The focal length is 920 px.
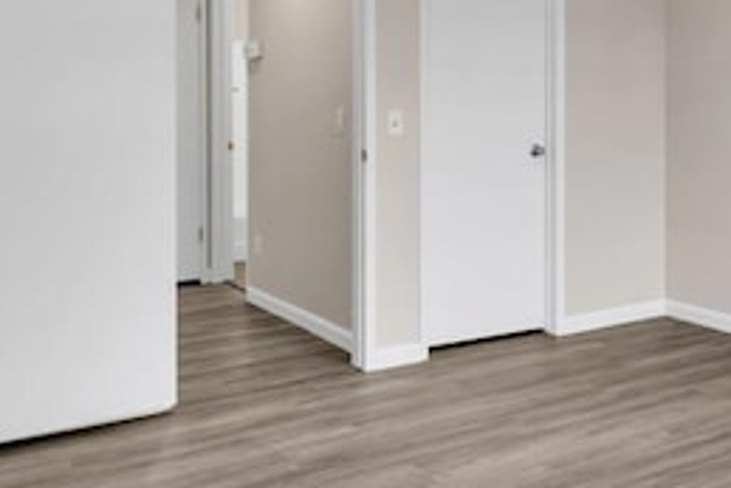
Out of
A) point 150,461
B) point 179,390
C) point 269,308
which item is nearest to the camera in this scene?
point 150,461

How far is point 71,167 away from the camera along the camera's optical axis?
344cm

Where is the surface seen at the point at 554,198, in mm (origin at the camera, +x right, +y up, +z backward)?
(995, 237, -4738)

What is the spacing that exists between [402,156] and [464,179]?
18.4 inches

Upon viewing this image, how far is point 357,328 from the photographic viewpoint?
14.1 ft

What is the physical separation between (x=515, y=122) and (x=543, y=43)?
1.47ft

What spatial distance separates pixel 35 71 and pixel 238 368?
5.43 feet

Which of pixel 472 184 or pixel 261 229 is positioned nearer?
pixel 472 184

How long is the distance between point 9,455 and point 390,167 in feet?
6.10

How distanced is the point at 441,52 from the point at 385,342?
1432 millimetres

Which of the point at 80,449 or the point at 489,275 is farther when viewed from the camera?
the point at 489,275

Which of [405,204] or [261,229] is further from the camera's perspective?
[261,229]

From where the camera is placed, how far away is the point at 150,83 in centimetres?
355

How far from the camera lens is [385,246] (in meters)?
4.28

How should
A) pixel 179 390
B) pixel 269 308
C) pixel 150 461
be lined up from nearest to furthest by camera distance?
pixel 150 461, pixel 179 390, pixel 269 308

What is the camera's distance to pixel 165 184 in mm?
3617

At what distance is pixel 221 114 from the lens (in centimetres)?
680

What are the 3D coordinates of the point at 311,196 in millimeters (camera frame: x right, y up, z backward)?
(-257, 261, -5167)

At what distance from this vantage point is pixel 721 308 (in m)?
4.66

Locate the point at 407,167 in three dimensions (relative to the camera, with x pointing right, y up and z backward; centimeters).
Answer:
(21, 35, -430)

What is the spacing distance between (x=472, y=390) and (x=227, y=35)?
3.87 meters

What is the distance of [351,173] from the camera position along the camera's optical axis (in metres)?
4.53

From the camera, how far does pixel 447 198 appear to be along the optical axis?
458 cm
